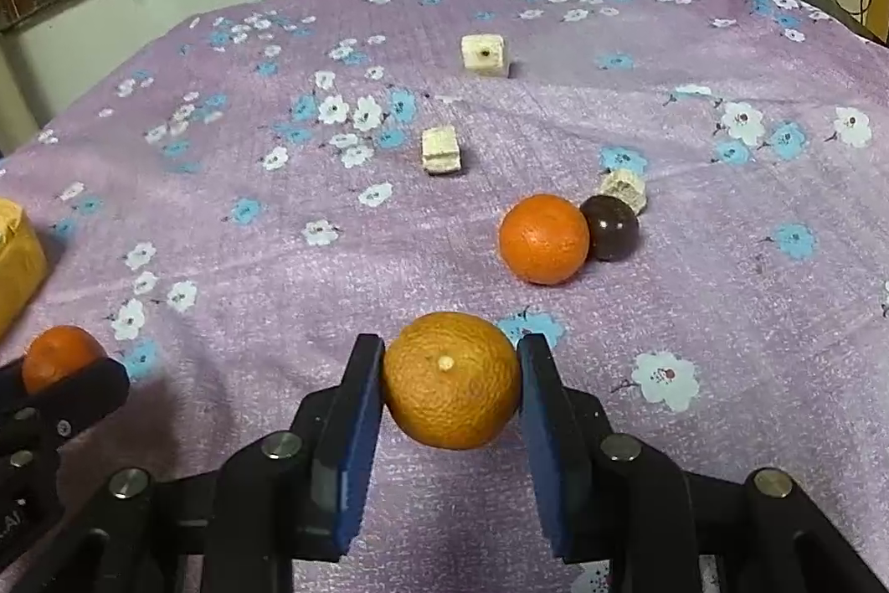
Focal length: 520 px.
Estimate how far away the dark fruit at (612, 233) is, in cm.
20.0
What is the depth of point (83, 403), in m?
0.120
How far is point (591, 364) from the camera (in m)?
0.161
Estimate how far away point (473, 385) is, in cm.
9.8
